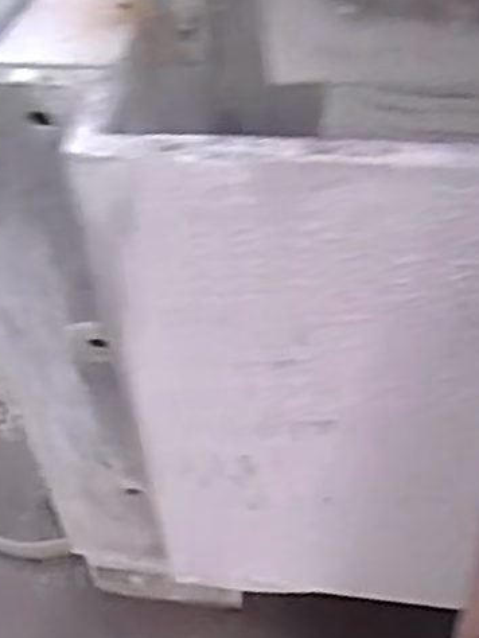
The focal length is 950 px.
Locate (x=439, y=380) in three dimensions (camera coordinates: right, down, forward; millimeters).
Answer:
(165, 50, 792)

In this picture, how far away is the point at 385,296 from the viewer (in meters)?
0.719

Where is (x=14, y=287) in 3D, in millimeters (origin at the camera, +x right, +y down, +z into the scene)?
(-207, -29, 869)

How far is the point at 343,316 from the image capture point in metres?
0.743

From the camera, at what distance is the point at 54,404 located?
1004mm

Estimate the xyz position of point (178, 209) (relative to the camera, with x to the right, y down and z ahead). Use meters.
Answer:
(-0.043, -0.077, 0.666)

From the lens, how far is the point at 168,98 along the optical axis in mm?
854

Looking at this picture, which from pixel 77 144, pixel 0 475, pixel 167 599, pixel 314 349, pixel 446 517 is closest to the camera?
pixel 77 144

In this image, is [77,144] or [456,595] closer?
[77,144]

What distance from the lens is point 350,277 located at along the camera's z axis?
2.305 ft

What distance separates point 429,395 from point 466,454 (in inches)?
3.67

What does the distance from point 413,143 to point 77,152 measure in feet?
0.732

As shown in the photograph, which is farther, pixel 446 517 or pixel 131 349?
pixel 446 517

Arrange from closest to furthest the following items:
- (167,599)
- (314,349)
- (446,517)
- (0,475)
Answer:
(314,349), (446,517), (167,599), (0,475)

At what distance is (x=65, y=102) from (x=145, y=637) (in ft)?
2.741

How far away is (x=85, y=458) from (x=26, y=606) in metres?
0.378

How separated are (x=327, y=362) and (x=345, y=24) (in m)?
0.324

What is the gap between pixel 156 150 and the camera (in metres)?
0.634

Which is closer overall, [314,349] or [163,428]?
[314,349]

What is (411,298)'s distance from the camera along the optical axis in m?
0.716

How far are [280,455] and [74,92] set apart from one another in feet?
1.336

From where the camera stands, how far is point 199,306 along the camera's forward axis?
74.9 centimetres

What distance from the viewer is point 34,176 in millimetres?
769
